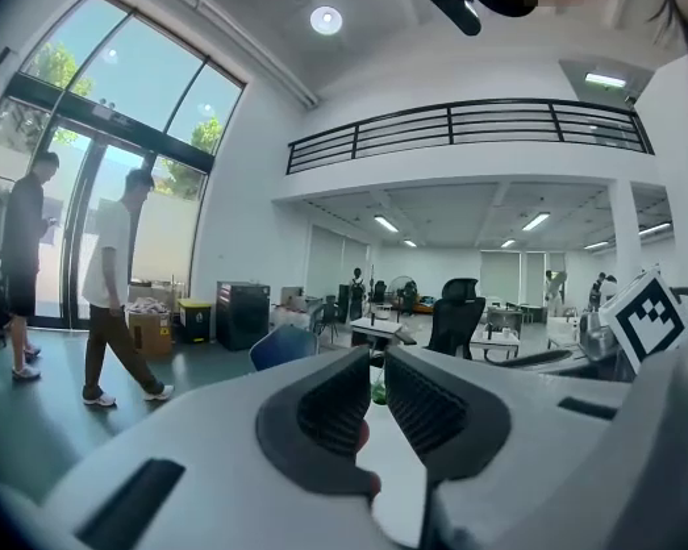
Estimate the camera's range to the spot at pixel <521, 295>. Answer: 430.6cm.
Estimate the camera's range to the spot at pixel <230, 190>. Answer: 284.3cm.
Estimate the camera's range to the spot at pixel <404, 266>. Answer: 556.7cm.
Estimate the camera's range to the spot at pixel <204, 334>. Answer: 242.2cm.
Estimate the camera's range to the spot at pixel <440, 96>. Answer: 201.0cm.
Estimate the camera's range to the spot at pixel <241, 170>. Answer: 290.2cm.
